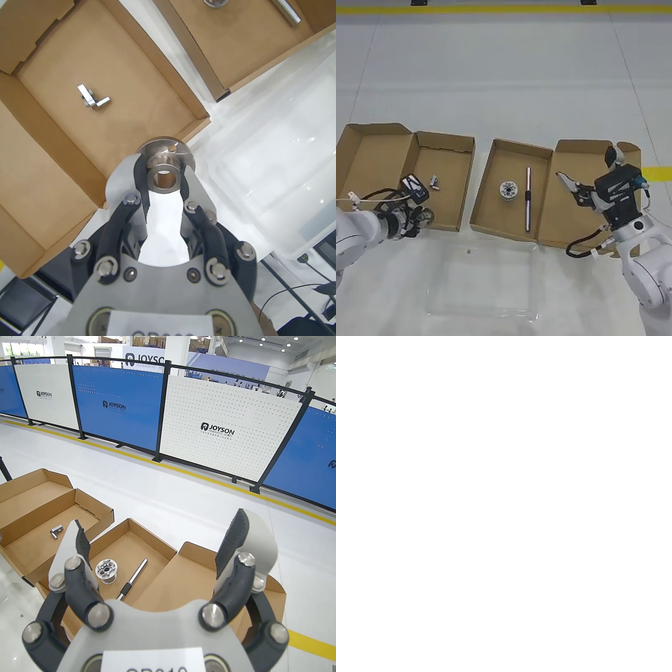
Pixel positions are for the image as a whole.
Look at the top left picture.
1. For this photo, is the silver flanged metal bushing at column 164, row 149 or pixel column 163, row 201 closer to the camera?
That's the silver flanged metal bushing at column 164, row 149.
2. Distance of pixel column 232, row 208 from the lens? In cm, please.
About 30.7 centimeters from the camera.
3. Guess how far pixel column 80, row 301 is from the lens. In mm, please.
It's about 48 millimeters away.
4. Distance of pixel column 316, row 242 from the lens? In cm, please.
It's 32.4 centimeters away.
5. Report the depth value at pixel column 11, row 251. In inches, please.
Around 9.7 inches.
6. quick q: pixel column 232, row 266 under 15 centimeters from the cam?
yes
